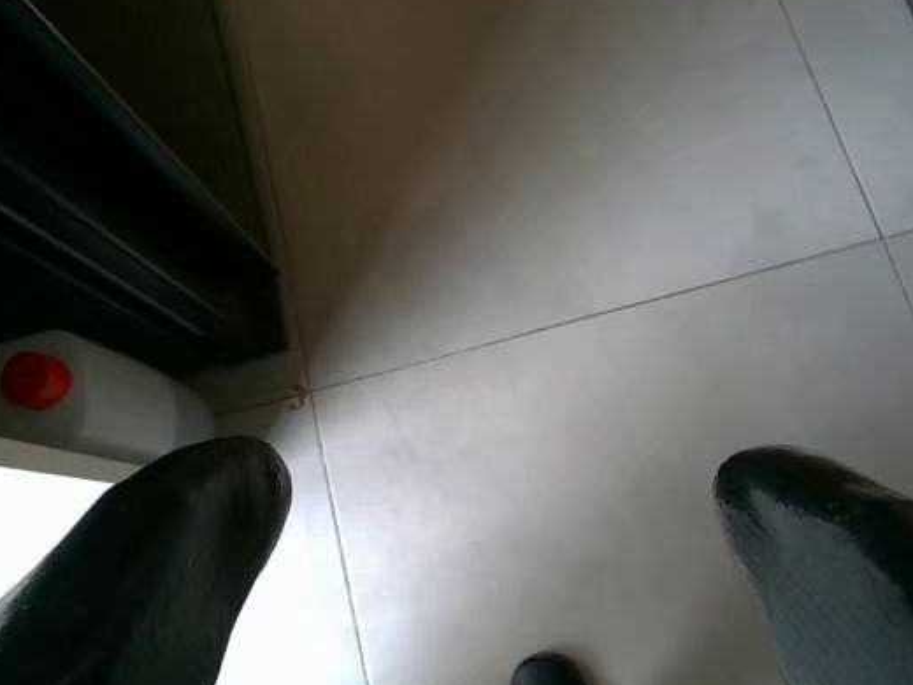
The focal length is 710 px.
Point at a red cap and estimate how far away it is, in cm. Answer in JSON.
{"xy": [44, 390], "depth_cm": 49.5}
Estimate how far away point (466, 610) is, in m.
0.655
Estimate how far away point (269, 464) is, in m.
0.104
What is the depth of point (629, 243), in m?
0.717
